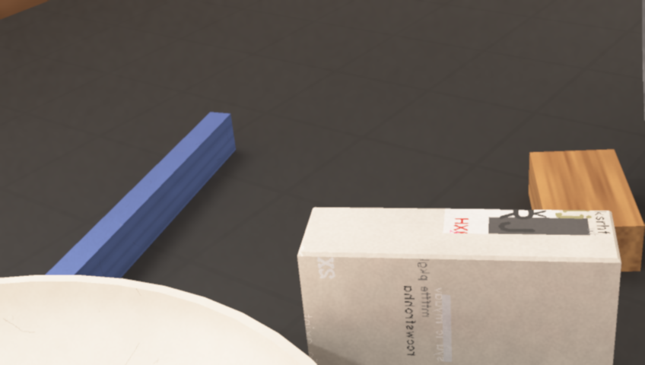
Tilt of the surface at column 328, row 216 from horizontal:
0 deg
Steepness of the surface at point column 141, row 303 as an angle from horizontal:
54 deg
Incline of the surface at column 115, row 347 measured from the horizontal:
33 deg
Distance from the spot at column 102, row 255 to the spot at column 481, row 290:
13.2 centimeters
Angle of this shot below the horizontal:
29 deg
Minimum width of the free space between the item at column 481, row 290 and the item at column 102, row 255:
7.9 centimeters
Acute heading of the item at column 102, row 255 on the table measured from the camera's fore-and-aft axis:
22 deg
